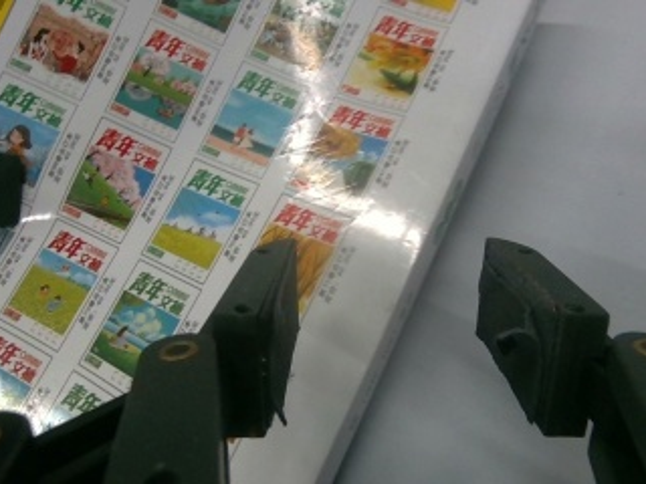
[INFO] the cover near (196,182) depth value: 14 cm
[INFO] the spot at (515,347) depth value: 8 cm
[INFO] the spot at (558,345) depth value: 7 cm
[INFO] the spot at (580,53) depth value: 15 cm
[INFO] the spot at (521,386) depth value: 8 cm
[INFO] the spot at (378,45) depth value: 14 cm
